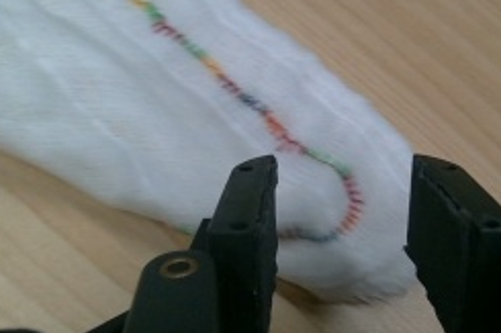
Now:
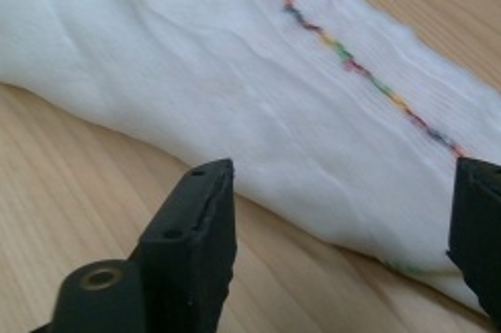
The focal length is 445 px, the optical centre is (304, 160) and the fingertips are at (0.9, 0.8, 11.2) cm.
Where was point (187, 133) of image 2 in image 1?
out of view
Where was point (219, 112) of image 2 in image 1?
out of view
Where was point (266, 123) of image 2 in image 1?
[41, 80]
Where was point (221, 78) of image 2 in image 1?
out of view
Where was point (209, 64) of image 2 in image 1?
out of view
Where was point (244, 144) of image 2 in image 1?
[10, 100]
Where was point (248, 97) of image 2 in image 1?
[20, 50]
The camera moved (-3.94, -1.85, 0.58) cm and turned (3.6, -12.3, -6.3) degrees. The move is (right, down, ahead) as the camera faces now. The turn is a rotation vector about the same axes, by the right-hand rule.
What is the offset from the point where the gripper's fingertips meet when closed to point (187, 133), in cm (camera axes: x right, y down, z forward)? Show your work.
Match in image 1: out of view, so can't triangulate
Estimated depth: about 13.8 cm
Right of the camera = (x - centre x) * depth / focal length = (187 - 304) * 13.8 / 445 = -3.6 cm
Down from the camera = (y - centre y) * depth / focal length = (133 - 160) * 13.8 / 445 = -0.8 cm
From the fingertips = (right, down, depth) - fingertips = (-3.6, -0.8, 13.8) - (0.9, 0.8, 11.2) = (-4.5, -1.6, 2.6) cm
Between the fingers? no
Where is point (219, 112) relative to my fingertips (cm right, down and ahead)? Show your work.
Match in image 1: out of view, so can't triangulate
Estimated depth: about 14.2 cm
Right of the camera = (x - centre x) * depth / focal length = (219 - 304) * 14.2 / 445 = -2.7 cm
Down from the camera = (y - centre y) * depth / focal length = (112 - 160) * 14.2 / 445 = -1.5 cm
From the fingertips = (right, down, depth) - fingertips = (-2.7, -1.5, 14.2) - (0.9, 0.8, 11.2) = (-3.6, -2.3, 3.0) cm
Between the fingers? no
